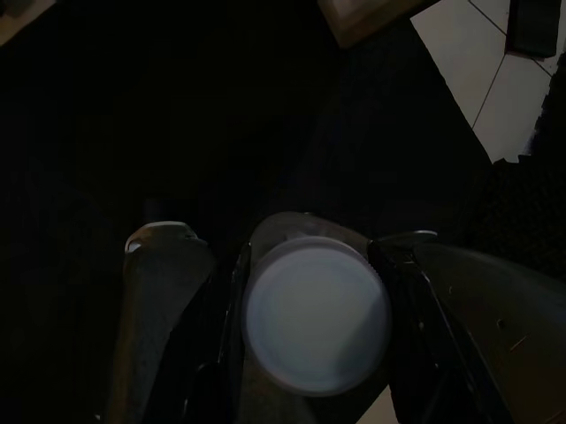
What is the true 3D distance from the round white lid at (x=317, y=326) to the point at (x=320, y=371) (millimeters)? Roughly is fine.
10 millimeters
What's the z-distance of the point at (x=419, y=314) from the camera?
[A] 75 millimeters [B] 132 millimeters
[A]
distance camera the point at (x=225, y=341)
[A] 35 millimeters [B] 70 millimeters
[B]
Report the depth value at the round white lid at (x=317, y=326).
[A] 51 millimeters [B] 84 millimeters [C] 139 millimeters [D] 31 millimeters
[B]
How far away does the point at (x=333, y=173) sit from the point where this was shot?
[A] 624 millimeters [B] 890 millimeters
[A]
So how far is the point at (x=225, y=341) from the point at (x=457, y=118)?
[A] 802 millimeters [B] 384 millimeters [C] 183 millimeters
[A]
